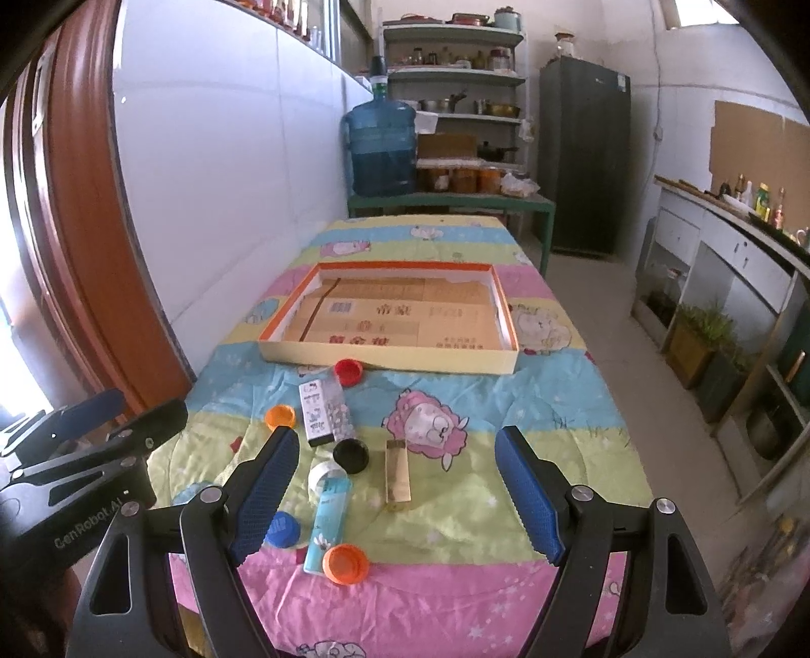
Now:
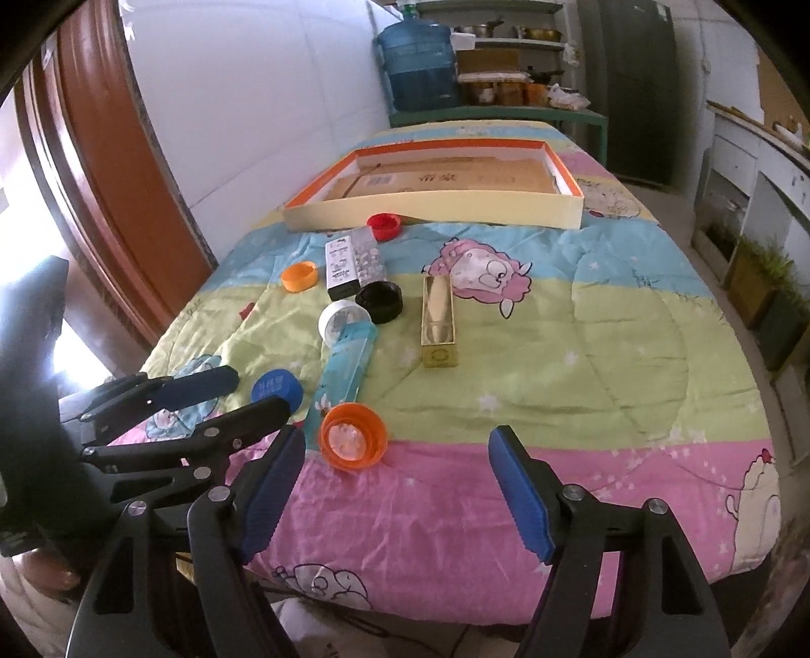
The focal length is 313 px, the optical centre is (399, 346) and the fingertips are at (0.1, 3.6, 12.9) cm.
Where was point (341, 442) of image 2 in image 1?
[336, 567]
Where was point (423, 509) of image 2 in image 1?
[395, 605]
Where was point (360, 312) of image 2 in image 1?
[338, 470]
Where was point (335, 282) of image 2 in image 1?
[314, 434]
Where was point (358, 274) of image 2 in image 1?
[332, 430]
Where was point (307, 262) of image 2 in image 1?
[285, 405]
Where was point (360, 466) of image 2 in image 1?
[351, 581]
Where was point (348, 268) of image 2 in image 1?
[322, 420]
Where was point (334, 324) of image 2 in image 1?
[321, 480]
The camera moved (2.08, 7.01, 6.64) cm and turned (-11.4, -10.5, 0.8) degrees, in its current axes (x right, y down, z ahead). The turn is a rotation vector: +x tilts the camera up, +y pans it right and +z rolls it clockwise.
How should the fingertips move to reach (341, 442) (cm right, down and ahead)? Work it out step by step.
Match in image 1: (336, 567)
Lens distortion: too large to triangulate
Depth by eye ~ 13.3 cm
Right of the camera ~ -2.6 cm
Down from the camera ~ 4.3 cm
From the fingertips = (right, down, depth) - fingertips = (-2.6, 4.3, 13.3) - (0.1, 3.6, 12.9) = (-2.7, 0.7, 0.4) cm
Between the fingers? maybe
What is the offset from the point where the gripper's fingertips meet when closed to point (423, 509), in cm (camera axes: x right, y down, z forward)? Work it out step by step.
Match in image 1: (395, 605)
Lens distortion: too large to triangulate
Depth by eye ~ 11.9 cm
Right of the camera ~ 1.0 cm
Down from the camera ~ 6.9 cm
From the fingertips = (right, down, depth) - fingertips = (1.0, 6.9, 11.9) - (0.1, 3.6, 12.9) = (0.9, 3.3, -1.0) cm
Between the fingers? no
